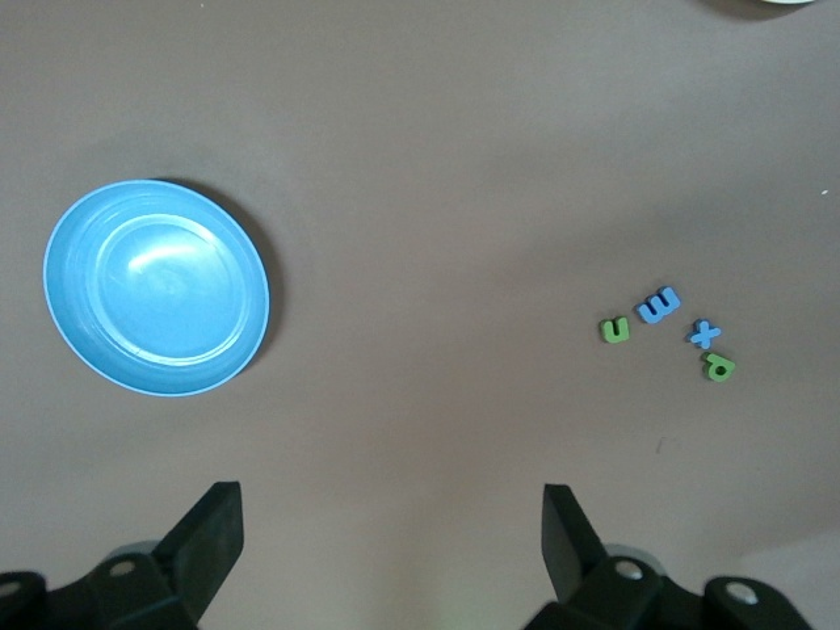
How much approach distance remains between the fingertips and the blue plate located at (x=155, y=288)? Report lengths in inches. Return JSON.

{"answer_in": 12.4}

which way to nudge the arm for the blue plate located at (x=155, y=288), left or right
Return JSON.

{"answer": "left"}

